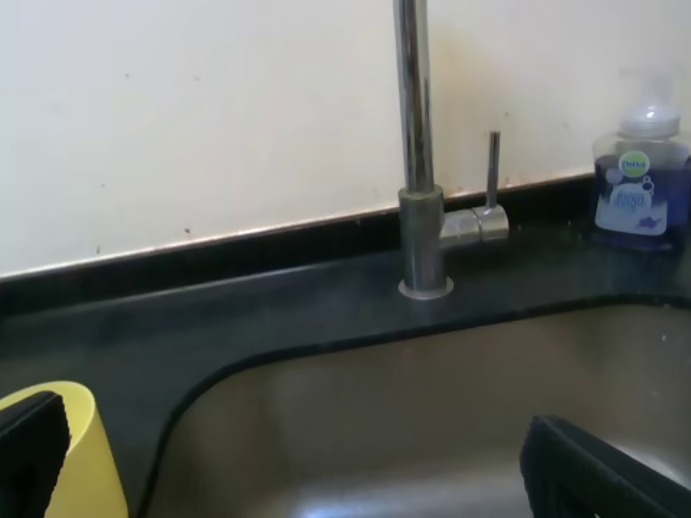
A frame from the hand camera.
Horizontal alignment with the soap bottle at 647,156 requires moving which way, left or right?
I'd say right.
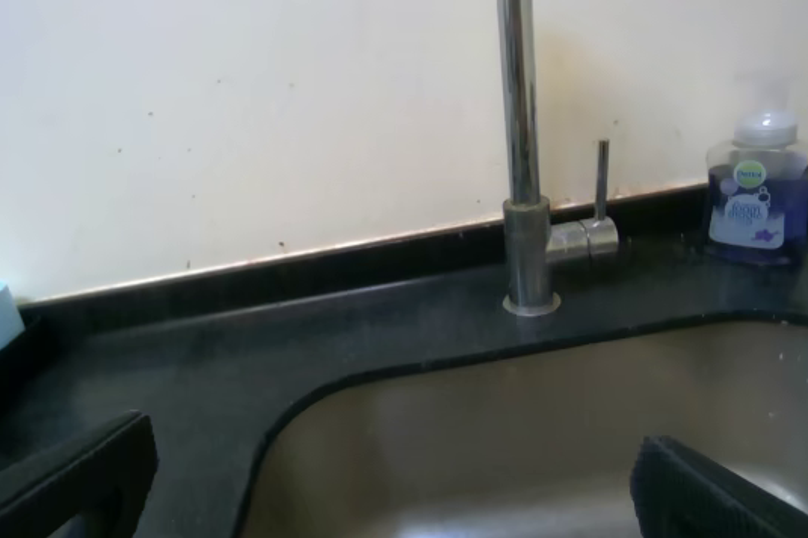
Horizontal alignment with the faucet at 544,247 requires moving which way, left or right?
I'd say right.
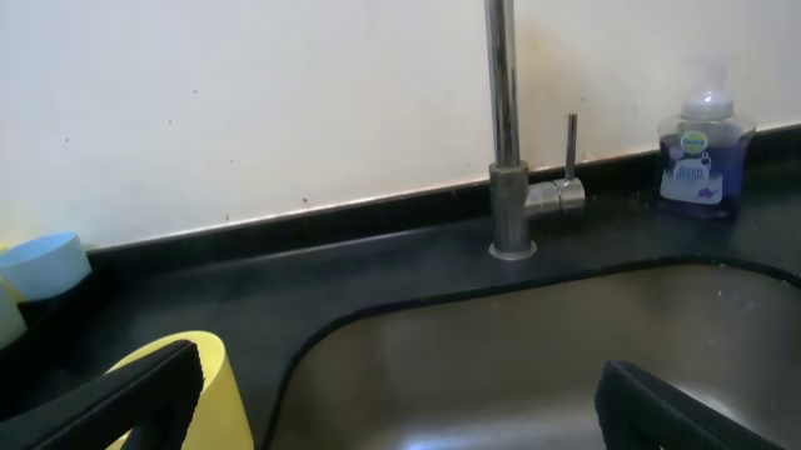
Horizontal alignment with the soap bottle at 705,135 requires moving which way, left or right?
I'd say right.
